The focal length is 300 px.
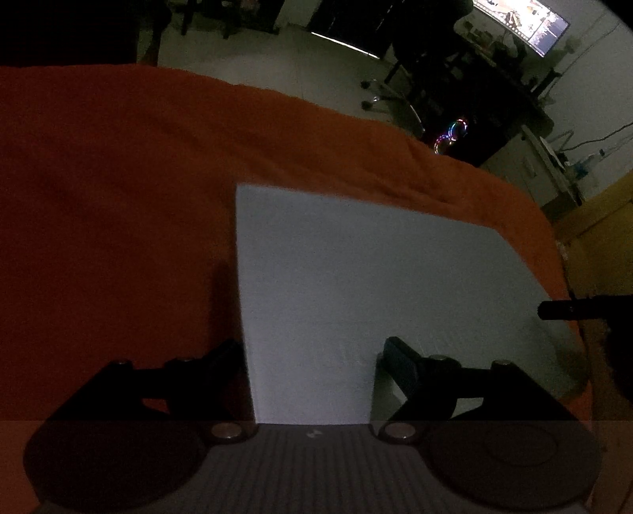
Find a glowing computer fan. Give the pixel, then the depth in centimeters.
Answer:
[451,134], 114.3 centimeters

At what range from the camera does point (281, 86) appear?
1427mm

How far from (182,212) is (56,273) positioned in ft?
0.511

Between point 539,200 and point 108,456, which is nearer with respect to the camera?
point 108,456

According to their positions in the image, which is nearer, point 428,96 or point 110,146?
point 110,146

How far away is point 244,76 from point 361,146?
1.340 meters

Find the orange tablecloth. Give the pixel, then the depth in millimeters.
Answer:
[110,221], 263 millimeters

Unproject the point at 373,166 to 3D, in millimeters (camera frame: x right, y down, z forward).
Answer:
(105, -194, 482)

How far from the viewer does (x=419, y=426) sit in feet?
0.198

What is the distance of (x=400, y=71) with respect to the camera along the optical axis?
185.4cm

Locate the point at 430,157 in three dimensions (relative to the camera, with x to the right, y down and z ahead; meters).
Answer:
(0.261, -0.268, 0.584)

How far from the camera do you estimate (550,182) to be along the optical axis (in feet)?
2.643

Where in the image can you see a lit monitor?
(526, 19)

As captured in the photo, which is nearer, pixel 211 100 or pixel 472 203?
pixel 211 100

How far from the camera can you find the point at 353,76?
1.835 meters

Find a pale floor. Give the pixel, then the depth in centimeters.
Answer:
[300,59], 171.0 centimeters

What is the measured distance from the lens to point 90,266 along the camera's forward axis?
235 mm

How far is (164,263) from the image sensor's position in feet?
0.889

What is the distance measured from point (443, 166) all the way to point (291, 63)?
5.372ft

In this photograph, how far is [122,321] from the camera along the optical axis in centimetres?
23.1

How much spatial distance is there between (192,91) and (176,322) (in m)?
0.386
